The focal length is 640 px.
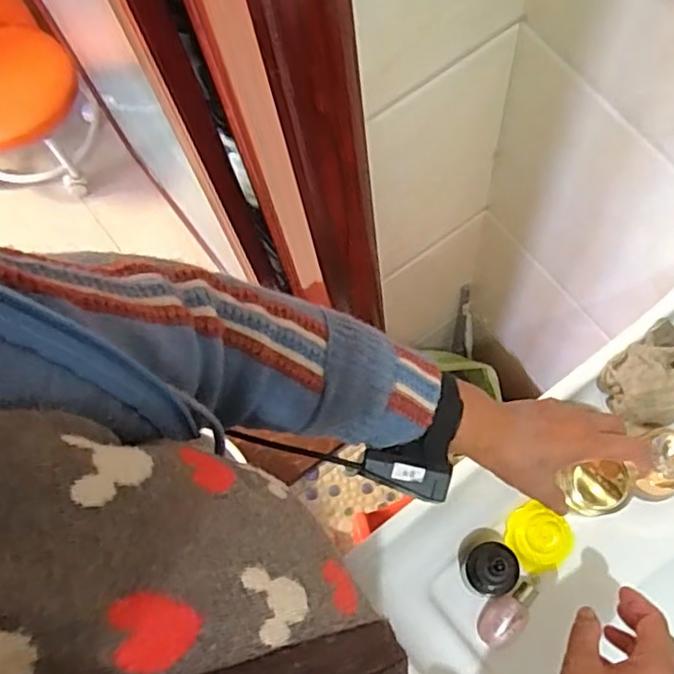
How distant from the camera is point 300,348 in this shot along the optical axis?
1.315 feet

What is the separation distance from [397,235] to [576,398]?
0.364m

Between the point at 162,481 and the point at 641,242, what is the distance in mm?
622

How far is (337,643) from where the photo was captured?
0.229 metres

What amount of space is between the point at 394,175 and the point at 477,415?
0.367 meters

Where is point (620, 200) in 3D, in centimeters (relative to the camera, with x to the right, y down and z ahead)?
(30.5, -13.9, 68.4)

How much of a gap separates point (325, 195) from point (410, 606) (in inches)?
16.44

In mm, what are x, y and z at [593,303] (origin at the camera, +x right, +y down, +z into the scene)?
(347, -39, 840)

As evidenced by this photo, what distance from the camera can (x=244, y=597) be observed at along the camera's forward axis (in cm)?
21.3

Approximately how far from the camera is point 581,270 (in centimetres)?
81.2

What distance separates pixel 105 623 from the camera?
0.174 metres

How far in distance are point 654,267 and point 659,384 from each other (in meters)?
0.198

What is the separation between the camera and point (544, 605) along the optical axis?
0.539 meters

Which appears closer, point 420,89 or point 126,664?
point 126,664

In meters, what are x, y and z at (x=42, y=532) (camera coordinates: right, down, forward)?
(-0.081, 0.057, 0.182)

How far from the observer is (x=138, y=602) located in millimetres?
183

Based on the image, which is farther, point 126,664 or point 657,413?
point 657,413

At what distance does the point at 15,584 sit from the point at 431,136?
654 millimetres

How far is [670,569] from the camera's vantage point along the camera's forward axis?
1.800ft

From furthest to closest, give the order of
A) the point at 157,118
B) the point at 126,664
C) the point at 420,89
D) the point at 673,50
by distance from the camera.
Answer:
1. the point at 157,118
2. the point at 420,89
3. the point at 673,50
4. the point at 126,664

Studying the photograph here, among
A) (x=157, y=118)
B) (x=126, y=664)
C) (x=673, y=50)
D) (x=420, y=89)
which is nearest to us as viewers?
(x=126, y=664)

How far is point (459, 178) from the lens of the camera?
2.721ft

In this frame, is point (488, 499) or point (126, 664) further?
point (488, 499)
